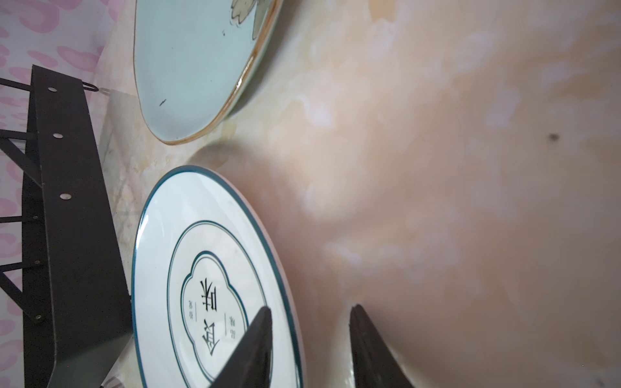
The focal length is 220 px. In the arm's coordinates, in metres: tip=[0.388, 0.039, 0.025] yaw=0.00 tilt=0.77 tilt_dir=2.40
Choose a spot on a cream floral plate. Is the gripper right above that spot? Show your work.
Cream floral plate: at (199, 41)
Where the gripper would land: (331, 302)
Error right in the picture ≈ -0.111 m
Error up in the picture ≈ 0.165 m
Picture right, in the arm's axes = (cos(yaw), sin(yaw)) = (cos(0.00), sin(0.00)) = (1.000, 0.000)
Picture up, in the arm's axes = (-sin(yaw), cos(yaw)) = (0.000, 1.000)
Move = error right × picture right + error up × picture up = -0.111 × (1.000, 0.000) + 0.165 × (0.000, 1.000) = (-0.111, 0.165) m
Target = tip + move = (0.388, 0.039) + (-0.111, 0.165) = (0.277, 0.204) m
Distance to move = √((-0.111)² + 0.165²) = 0.199 m
Lined up (within 0.02 m)? 0.199 ≥ 0.02, so no
